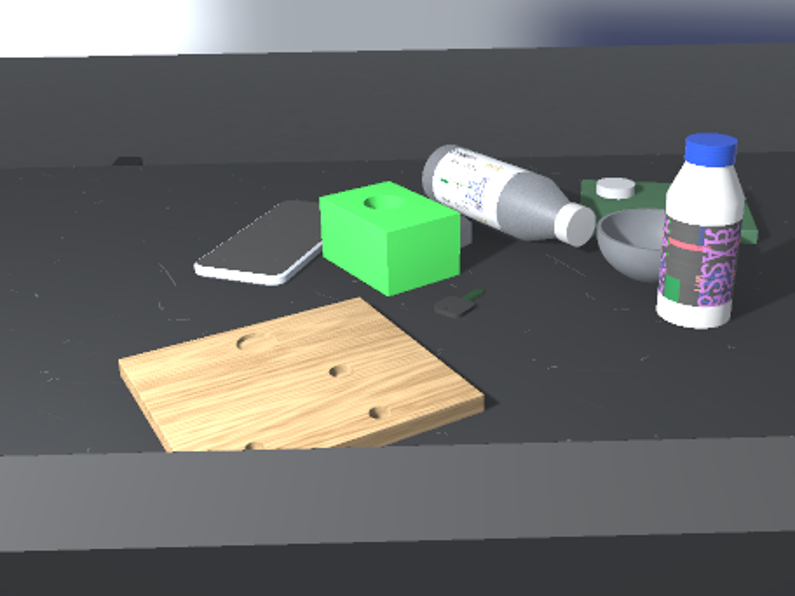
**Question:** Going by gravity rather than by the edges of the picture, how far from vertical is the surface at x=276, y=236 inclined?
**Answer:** About 90°

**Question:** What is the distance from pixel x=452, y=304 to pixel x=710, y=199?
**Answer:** About 178 millimetres

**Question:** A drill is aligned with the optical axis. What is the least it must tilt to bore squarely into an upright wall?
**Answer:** About 25°

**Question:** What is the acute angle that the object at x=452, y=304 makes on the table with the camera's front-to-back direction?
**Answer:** About 40°

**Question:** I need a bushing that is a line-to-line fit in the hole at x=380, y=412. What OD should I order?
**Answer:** About 13 millimetres

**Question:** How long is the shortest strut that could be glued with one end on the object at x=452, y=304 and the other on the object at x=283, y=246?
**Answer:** About 114 millimetres

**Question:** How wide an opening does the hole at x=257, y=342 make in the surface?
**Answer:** About 26 millimetres

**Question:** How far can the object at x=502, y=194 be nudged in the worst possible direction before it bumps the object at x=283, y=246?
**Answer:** About 58 millimetres

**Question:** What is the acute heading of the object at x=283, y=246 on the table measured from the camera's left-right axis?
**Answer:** About 69°

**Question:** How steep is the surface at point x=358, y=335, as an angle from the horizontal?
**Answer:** About 0°

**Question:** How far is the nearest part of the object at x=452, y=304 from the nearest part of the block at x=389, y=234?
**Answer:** About 30 millimetres

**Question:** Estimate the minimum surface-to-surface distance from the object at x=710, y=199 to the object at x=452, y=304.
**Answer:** About 117 millimetres

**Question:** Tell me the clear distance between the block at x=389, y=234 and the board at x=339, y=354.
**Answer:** About 29 millimetres

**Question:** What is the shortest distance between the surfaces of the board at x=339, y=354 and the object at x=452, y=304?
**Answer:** About 41 millimetres

